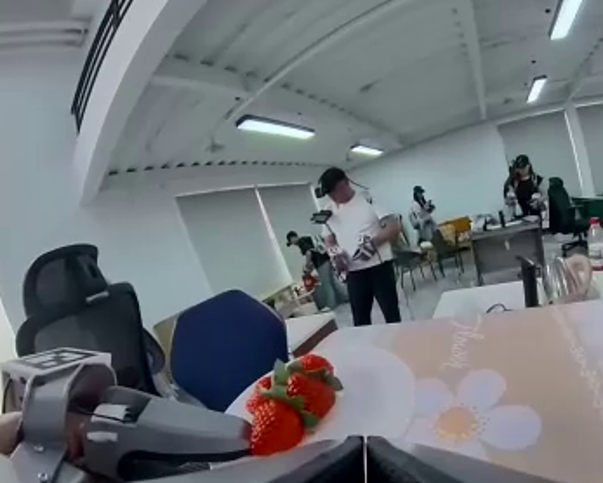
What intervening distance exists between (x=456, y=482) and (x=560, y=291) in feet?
3.117

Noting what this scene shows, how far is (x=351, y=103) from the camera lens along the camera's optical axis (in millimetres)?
3566

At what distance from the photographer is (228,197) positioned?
14.054ft

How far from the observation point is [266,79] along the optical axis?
8.454 ft

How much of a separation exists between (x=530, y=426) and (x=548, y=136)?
565.6 centimetres

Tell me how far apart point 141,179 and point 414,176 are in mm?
4365

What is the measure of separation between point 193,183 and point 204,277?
135.5cm

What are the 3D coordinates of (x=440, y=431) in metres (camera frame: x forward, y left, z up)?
(0.191, -0.134, -0.187)

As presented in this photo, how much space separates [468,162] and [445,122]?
888mm

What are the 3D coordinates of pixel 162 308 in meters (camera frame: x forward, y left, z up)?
(3.145, 1.755, -0.749)

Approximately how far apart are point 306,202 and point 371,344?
4.879 meters

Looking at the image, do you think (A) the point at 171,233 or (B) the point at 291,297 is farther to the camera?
(B) the point at 291,297

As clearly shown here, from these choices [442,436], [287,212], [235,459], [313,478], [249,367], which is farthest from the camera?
[287,212]

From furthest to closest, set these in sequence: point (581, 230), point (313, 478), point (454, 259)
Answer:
1. point (454, 259)
2. point (581, 230)
3. point (313, 478)

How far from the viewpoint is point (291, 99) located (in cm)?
306.7

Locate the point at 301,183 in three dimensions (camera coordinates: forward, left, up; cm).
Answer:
(539.0, 1.6, 115.9)

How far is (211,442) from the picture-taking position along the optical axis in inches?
4.99

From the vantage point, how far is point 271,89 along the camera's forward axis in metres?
2.764

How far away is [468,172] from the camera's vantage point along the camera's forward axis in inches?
166.23

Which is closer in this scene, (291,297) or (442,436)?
(442,436)

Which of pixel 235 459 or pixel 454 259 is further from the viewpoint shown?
pixel 454 259

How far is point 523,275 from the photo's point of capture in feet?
1.829

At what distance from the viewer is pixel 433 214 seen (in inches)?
178.97
